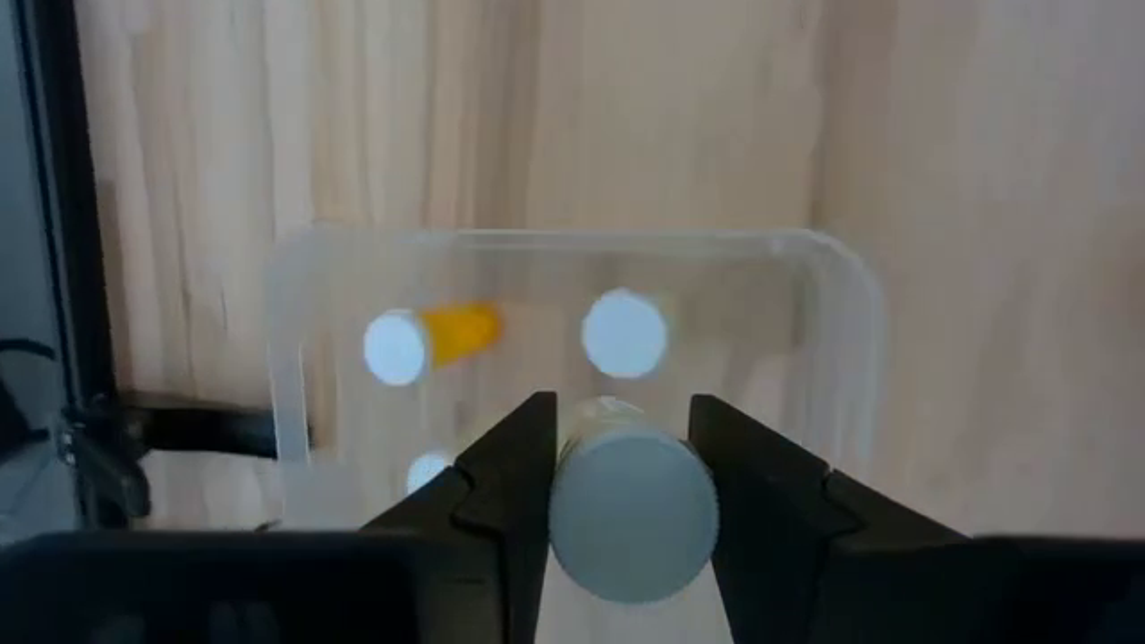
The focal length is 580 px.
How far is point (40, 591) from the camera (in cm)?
3.4
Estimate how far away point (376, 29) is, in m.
0.26
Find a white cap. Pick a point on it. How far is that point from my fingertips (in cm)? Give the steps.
Where the fingertips would meet: at (630, 429), depth ≈ 11.0 cm
White cap: at (621, 328), depth ≈ 17.8 cm
Ahead = object depth - fingertip depth = 17.8 - 11.0 = 6.8 cm
Right of the fingertips ≈ 0.4 cm
Down from the fingertips ≈ -1.9 cm
Total distance = √(ahead² + right² + down²) = √(6.8² + 0.4² + (-1.9)²) = 7.1 cm
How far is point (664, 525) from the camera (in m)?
0.09
